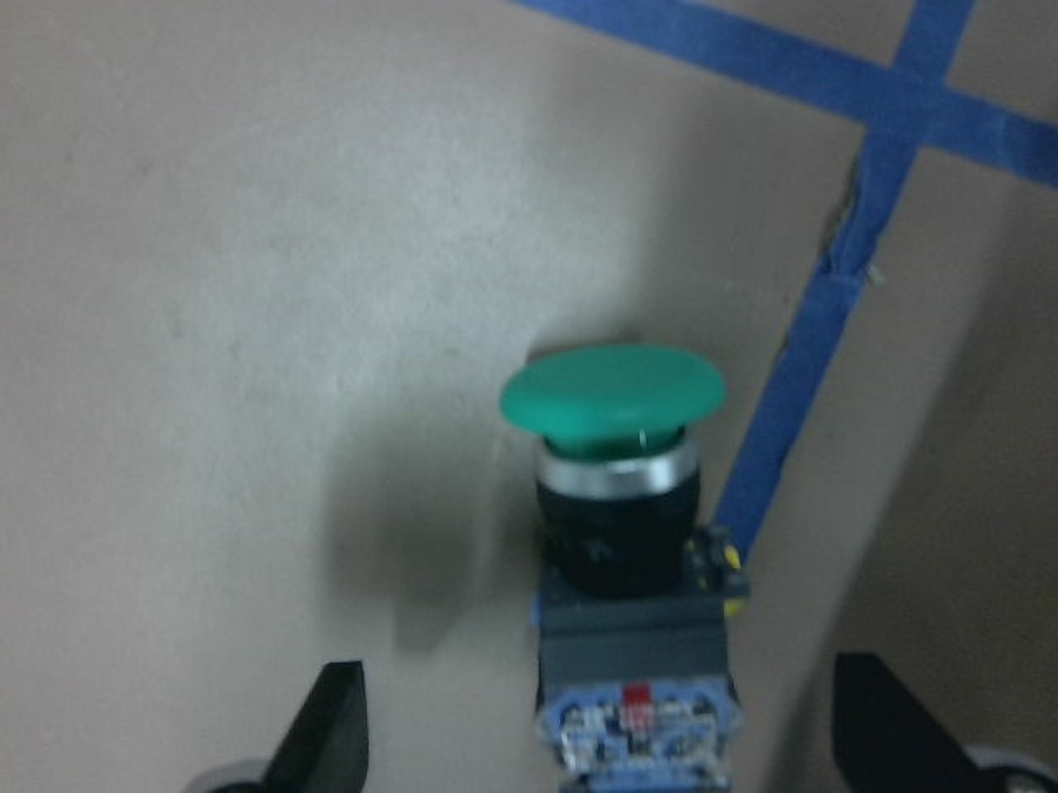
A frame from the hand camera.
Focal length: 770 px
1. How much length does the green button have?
about 1.4 in
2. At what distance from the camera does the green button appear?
about 4.8 in
